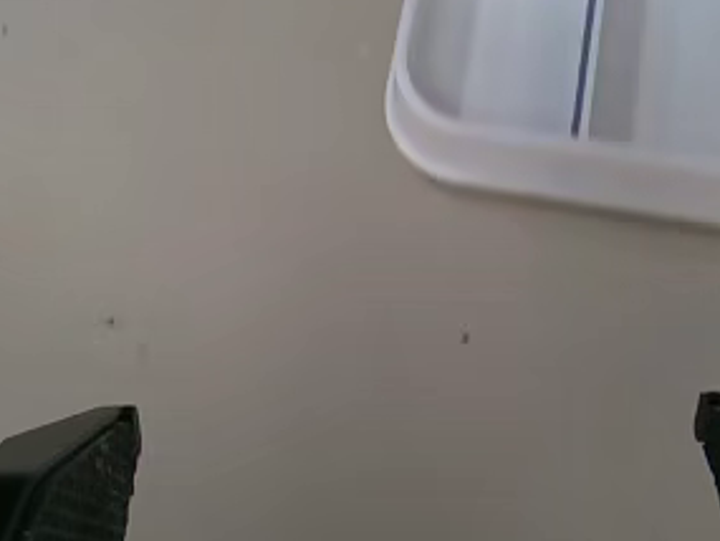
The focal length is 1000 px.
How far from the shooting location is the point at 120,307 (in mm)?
189

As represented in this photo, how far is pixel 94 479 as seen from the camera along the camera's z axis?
8.7 cm

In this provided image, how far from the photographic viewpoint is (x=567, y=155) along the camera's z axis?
0.626 ft

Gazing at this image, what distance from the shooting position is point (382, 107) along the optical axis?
0.219 meters

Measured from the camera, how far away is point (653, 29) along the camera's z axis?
0.213 meters

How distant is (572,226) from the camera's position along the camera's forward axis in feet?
0.652
